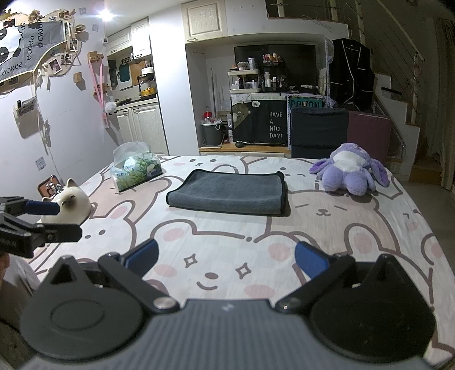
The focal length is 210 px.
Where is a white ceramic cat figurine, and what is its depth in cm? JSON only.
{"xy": [73, 202], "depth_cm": 48.6}
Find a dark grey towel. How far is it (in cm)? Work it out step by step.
Pixel: (213, 191)
Edges: (173, 190), (286, 193)
Size in pixels = √((286 − 173)² + (193 − 190)²) = 113 px
Actual size ≈ 30.5 cm
Depth = focal length × actual size / size in pixels = 210 × 30.5 / 113 = 56.7 cm
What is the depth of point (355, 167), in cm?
50.2
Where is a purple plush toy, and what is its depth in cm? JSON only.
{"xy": [346, 168], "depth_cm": 50.3}
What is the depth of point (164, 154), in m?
2.677
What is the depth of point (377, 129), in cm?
154.0
